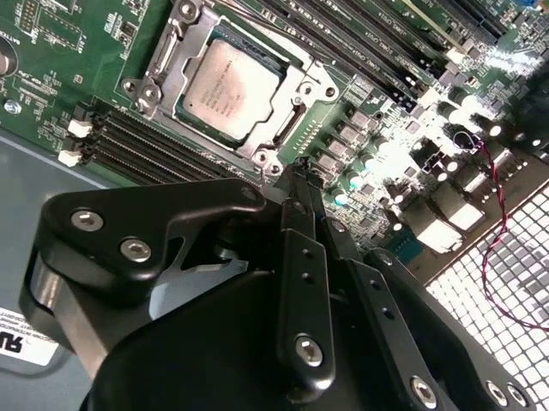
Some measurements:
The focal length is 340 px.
the cpu cover at (296, 80) depth value (inches): 7.0
camera-nearest of the spot at (371, 120) and the spot at (389, 387): spot at (389, 387)
farther item, the spot at (65, 60) vs the spot at (297, 354): spot at (65, 60)
real distance the spot at (129, 32) to the cpu cover at (296, 80) (inches): 3.5
the spot at (198, 123) camera depth (inches): 7.7
